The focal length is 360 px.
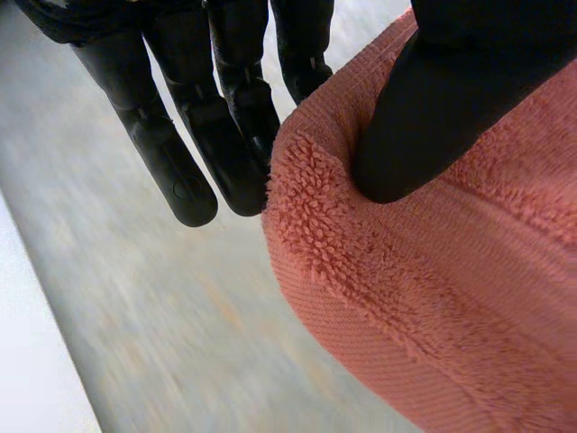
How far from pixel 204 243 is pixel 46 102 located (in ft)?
1.930

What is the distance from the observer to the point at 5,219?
652 millimetres

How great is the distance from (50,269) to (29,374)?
17.2 cm

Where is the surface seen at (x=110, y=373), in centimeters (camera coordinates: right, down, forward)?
(-25.6, 22.0, 50.3)

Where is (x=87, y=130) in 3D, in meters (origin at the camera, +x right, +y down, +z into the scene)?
(-0.425, -0.189, 0.742)

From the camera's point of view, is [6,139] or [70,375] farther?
[6,139]

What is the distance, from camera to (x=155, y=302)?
536mm

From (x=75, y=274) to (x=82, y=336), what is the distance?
11.0 cm

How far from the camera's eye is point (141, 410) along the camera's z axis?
471 mm

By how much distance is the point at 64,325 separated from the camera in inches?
21.64

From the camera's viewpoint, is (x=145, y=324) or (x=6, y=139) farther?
(x=6, y=139)

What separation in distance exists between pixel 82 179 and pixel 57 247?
0.141m

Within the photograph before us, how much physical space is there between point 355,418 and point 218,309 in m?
0.229

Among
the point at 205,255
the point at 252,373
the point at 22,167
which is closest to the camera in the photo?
the point at 252,373

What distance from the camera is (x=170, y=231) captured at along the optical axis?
586 mm

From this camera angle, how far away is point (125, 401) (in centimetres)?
48.1

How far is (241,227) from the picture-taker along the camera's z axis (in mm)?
563

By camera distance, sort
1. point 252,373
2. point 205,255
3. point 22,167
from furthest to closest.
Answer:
point 22,167 > point 205,255 > point 252,373

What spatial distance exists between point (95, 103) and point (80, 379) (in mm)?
573

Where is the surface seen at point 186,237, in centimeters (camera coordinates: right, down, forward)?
(-16.8, 2.9, 57.5)

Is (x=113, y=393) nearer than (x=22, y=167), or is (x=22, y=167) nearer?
(x=113, y=393)

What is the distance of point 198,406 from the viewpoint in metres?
0.459

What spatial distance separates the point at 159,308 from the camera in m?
0.531
